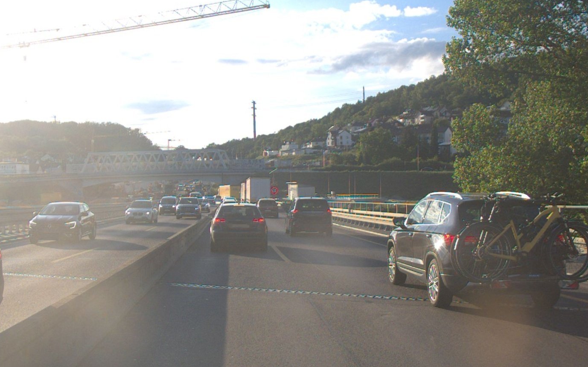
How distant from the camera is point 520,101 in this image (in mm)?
40834

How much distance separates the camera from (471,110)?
155 feet

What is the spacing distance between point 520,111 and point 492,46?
5304 millimetres

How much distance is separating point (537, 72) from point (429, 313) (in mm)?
36577

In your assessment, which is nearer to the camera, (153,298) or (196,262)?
(153,298)

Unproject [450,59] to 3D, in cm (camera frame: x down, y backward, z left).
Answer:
(-695, -4139, -919)

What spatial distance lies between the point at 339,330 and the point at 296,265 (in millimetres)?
7813

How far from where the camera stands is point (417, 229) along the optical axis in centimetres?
1131

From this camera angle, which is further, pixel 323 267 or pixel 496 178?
pixel 496 178

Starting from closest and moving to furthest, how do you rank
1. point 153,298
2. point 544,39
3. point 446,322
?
point 446,322, point 153,298, point 544,39

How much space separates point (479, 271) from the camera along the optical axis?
26.2ft

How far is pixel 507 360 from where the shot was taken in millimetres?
6775

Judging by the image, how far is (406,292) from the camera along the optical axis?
11.5 meters

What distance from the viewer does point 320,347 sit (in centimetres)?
724

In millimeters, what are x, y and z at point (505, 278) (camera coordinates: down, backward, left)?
(1117, -8658, -2613)

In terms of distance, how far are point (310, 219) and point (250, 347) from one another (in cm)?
2132

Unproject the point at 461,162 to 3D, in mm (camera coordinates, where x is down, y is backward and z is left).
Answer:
(-1327, -46910, -11213)

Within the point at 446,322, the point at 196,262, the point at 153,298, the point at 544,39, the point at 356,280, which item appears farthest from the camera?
the point at 544,39

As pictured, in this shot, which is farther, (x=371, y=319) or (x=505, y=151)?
(x=505, y=151)

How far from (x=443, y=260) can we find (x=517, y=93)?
34.3 m

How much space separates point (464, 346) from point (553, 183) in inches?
1393

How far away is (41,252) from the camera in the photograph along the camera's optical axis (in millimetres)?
20254

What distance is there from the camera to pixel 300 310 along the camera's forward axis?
957 cm
